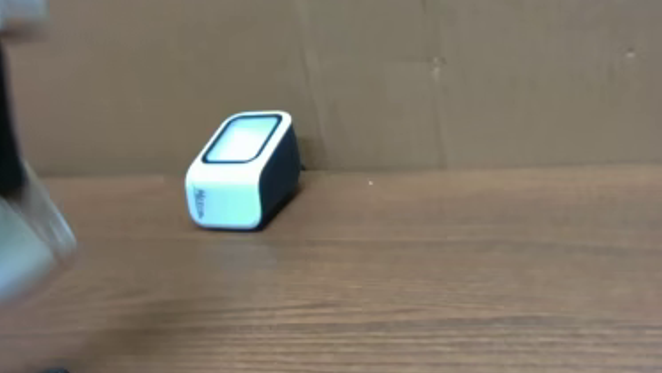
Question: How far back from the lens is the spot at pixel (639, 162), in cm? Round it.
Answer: 57 centimetres.

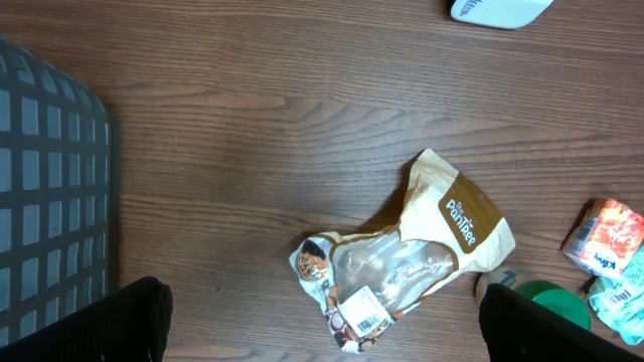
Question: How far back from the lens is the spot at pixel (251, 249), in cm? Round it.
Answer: 36 centimetres.

